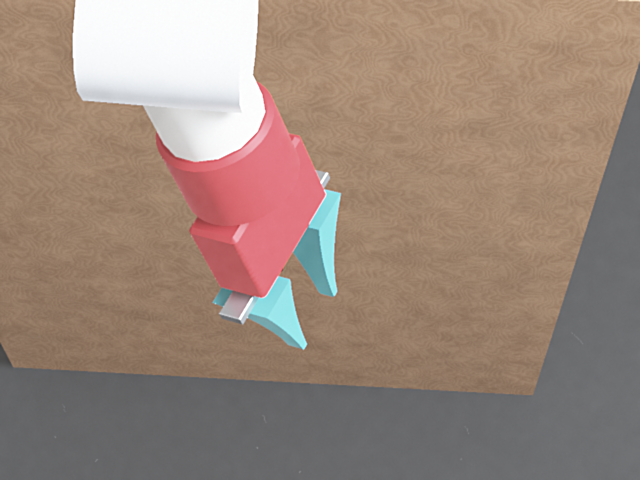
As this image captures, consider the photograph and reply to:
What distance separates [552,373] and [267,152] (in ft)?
3.937

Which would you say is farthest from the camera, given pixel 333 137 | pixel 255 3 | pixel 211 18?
pixel 333 137

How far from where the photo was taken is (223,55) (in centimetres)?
88.9

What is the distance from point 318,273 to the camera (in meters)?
1.113

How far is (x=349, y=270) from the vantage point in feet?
5.822

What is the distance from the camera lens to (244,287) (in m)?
1.034

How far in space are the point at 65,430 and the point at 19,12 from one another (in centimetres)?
85.4

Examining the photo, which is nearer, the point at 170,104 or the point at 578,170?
the point at 170,104

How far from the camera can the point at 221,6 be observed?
0.888 metres

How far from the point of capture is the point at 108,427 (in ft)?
6.864

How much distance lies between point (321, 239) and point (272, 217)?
6.4 cm

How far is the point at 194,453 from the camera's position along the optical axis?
207.9 centimetres

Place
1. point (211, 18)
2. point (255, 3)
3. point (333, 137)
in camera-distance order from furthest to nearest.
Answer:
1. point (333, 137)
2. point (255, 3)
3. point (211, 18)

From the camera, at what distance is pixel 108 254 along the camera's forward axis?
177.4cm

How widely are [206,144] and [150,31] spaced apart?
0.085m

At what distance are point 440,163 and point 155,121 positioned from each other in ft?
2.014

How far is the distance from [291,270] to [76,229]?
0.722ft

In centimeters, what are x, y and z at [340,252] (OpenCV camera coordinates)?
(2.0, 1.2, 173.3)

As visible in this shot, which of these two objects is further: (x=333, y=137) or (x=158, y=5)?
(x=333, y=137)

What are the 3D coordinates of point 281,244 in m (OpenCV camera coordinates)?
(-0.022, 0.003, 1.038)

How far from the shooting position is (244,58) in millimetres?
911

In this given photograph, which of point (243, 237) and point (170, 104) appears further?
point (243, 237)

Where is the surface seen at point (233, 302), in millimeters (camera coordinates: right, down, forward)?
(-51, 37, 1043)
